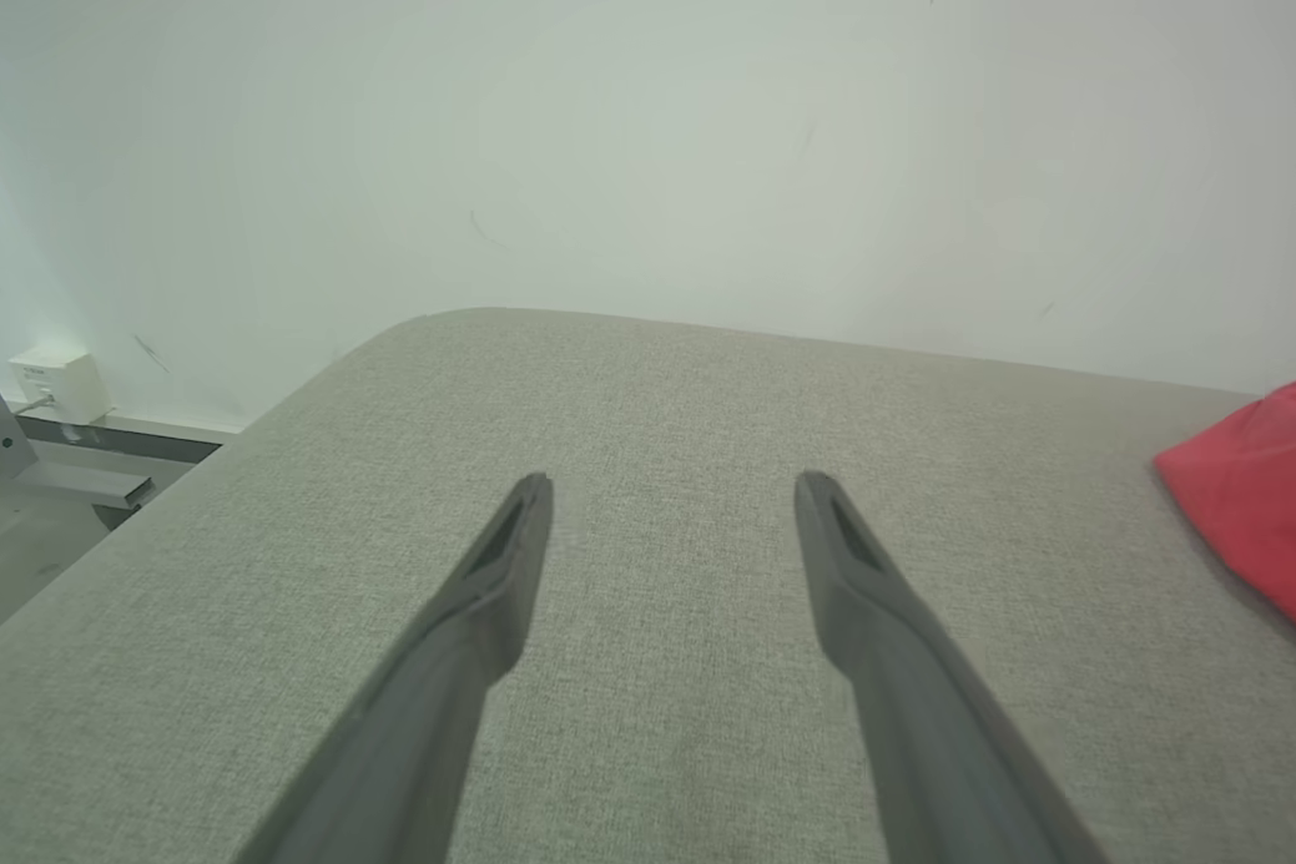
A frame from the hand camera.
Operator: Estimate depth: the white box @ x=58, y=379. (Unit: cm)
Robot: approximately 72 cm
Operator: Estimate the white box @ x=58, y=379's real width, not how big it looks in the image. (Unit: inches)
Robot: approximately 4 in
